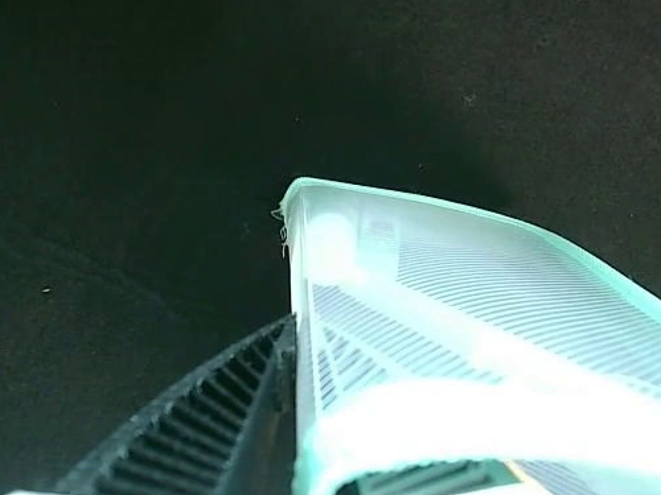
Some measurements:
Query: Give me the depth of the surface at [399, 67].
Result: 22.3 centimeters
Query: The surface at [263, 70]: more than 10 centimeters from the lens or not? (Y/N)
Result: Y
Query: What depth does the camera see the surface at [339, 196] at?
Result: 21.4 centimeters
